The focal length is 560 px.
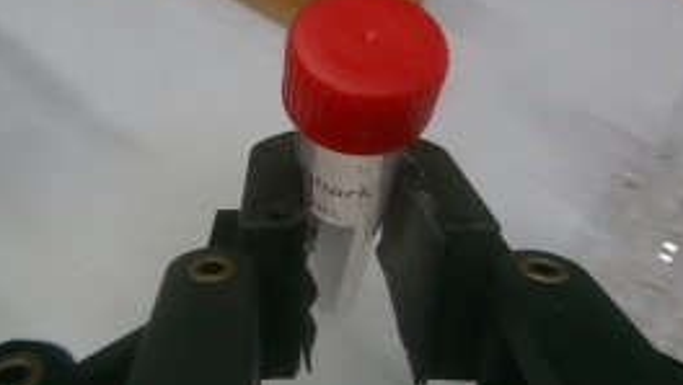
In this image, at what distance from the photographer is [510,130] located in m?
0.302

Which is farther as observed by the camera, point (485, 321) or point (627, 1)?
point (627, 1)

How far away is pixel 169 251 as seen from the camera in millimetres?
244

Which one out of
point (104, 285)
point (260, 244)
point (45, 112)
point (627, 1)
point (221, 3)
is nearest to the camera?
point (260, 244)

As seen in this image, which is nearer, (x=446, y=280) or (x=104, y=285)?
(x=446, y=280)

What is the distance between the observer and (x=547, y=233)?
0.269 metres

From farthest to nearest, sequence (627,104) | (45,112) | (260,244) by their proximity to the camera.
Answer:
(627,104), (45,112), (260,244)

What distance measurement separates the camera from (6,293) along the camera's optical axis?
0.739ft

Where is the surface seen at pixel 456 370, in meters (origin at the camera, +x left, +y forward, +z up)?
(-0.016, 0.084, -0.025)

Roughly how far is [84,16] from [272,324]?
0.314 metres

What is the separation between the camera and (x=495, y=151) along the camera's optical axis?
0.964 feet

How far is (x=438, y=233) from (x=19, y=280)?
0.710 ft

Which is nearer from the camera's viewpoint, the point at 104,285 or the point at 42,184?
the point at 104,285

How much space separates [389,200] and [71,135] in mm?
237

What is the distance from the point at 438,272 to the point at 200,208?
0.648 ft

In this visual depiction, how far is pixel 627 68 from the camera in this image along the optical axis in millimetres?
338

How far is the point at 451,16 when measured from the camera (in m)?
0.352

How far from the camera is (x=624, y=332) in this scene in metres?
0.064

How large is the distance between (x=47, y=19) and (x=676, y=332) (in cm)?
34.4

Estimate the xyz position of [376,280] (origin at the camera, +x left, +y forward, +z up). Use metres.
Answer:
(-0.014, 0.247, -0.037)

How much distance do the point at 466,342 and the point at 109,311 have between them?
0.185 meters

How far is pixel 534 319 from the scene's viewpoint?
0.212 ft

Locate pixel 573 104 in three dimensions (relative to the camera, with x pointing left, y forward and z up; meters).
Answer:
(-0.126, 0.318, 0.049)
